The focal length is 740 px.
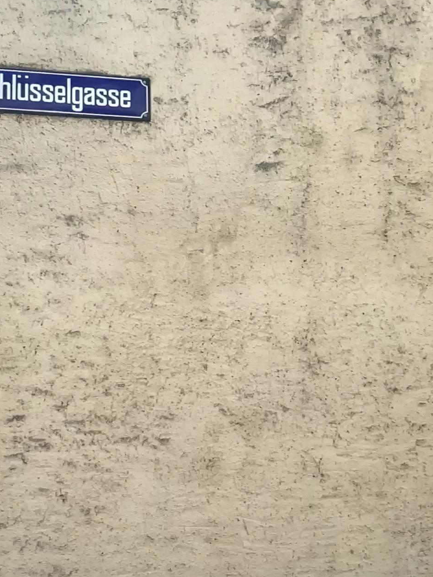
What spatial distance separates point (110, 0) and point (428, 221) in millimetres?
1885

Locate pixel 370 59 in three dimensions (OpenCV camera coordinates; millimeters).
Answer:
(776, -1161, 3798)

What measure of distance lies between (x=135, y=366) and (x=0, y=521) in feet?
2.83

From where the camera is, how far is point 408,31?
3.87m

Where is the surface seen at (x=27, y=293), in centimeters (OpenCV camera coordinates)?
(-83, 2, 323)

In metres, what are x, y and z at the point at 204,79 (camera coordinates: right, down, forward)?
(-0.06, -1.01, 3.60)

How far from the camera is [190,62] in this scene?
3.59m

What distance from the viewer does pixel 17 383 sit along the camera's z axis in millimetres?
3148

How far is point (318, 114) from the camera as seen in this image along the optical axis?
3.69m

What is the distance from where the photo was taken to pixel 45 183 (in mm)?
3328

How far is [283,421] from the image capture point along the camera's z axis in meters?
3.38

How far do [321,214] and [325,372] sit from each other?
0.77 metres

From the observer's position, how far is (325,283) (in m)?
3.54

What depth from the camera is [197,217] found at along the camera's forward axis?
346 cm

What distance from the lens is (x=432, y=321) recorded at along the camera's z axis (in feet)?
11.9

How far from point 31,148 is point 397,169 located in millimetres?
1781

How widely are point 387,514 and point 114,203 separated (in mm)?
1916

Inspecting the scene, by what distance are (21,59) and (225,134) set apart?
1.00 metres
